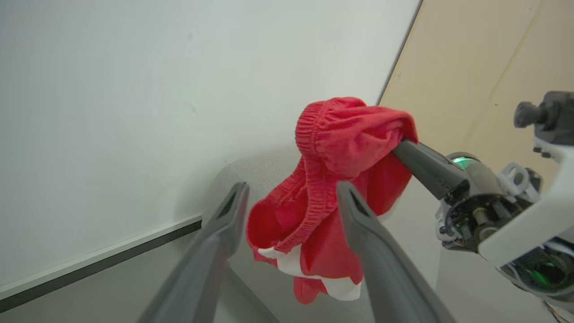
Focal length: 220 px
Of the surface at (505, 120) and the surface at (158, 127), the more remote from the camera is the surface at (505, 120).
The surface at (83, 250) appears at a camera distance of 49.9 cm.
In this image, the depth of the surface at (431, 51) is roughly 107.4 cm.
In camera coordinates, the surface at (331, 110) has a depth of 17.2 cm.
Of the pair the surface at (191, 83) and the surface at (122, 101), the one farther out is the surface at (191, 83).
